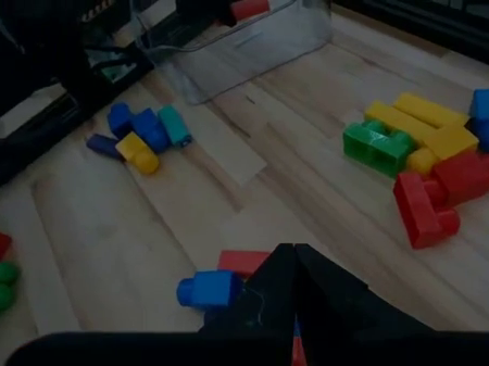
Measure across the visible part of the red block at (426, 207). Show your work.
Real span ~ 6.4 cm
Edge pixels: (413, 171), (438, 241)
Apparent span = sqrt((438 - 413)**2 + (241 - 171)**2) = 74 px
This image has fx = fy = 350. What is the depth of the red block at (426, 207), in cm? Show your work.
Depth = focal length * real span / apparent span = 350 * 6.4 / 74 = 30.3 cm
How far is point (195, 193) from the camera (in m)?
0.424
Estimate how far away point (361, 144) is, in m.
0.358
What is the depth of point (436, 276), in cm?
30.1
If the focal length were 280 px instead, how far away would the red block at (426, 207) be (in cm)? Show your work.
Depth = focal length * real span / apparent span = 280 * 6.4 / 74 = 24.2 cm
